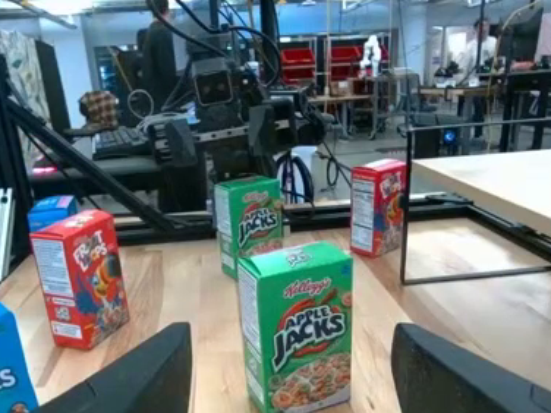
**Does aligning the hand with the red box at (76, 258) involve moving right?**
No.

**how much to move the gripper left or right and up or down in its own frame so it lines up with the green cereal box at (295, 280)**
It's 0.7 inches right and 2.6 inches down.

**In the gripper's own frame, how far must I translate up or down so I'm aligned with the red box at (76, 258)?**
Shift 3.7 inches down.

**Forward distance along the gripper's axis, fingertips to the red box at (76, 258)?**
That'd be 12.5 inches.

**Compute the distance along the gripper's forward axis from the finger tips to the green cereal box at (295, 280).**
Approx. 7.8 inches.

